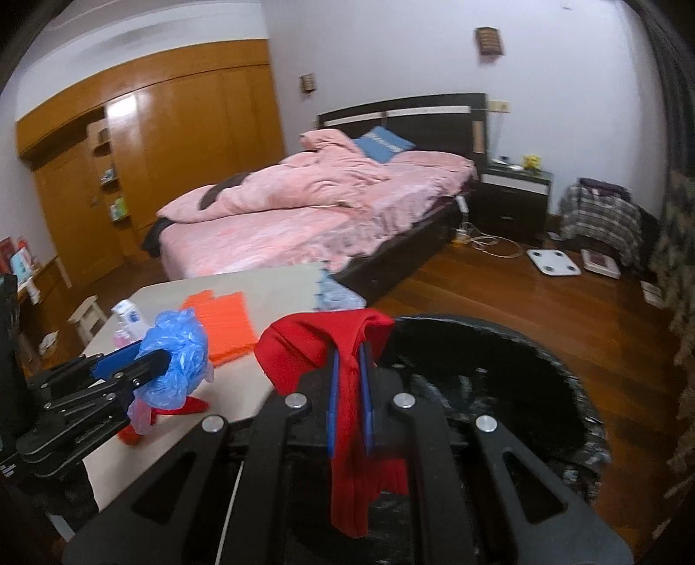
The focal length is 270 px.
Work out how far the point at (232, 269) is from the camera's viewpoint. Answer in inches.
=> 29 inches
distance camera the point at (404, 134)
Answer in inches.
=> 80 inches
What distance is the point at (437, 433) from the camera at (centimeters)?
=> 6 centimeters
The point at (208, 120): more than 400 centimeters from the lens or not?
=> nope
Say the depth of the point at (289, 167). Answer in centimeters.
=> 124 centimeters
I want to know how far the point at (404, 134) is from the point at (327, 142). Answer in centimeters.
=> 90 centimeters
